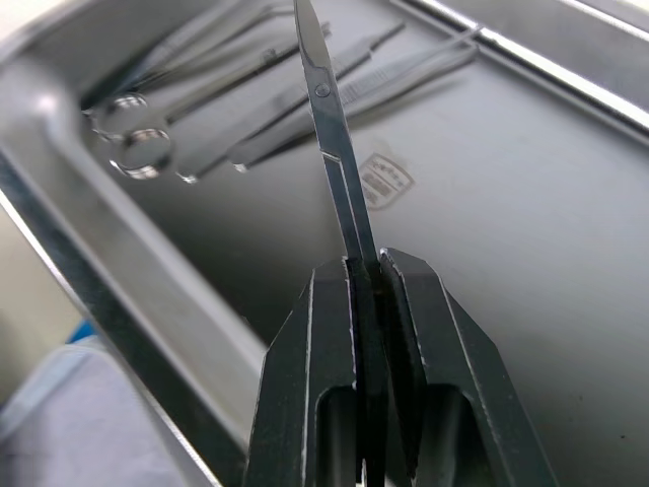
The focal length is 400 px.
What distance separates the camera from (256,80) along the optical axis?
18.6 centimetres

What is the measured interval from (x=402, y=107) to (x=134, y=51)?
0.128 meters

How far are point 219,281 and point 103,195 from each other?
0.062 meters

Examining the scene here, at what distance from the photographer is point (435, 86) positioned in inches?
7.13

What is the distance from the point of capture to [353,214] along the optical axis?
0.099 meters

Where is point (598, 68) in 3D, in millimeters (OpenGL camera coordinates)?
(114, 72, -163)

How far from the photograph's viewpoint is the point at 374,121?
6.77 inches

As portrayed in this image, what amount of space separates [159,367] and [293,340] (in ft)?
0.239

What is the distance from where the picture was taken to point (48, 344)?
0.138 metres

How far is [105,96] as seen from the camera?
0.583ft

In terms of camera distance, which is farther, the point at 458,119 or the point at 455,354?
the point at 458,119

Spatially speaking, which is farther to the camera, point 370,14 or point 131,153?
point 370,14

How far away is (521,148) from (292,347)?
0.473 ft

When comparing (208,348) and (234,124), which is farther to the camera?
(234,124)

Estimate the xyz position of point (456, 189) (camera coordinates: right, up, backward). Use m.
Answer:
(0.052, 0.020, -0.155)

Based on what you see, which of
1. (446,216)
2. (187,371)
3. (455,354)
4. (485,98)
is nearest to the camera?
(455,354)

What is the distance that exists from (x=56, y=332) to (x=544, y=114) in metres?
0.211

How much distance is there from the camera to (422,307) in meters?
0.068

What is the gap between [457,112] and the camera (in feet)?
0.571

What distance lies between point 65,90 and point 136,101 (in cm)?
3.0

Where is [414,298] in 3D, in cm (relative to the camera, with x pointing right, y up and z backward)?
(1.6, -1.0, -7.0)

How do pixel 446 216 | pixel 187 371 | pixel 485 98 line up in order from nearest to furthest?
pixel 187 371 → pixel 446 216 → pixel 485 98

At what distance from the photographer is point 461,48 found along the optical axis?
7.40 inches
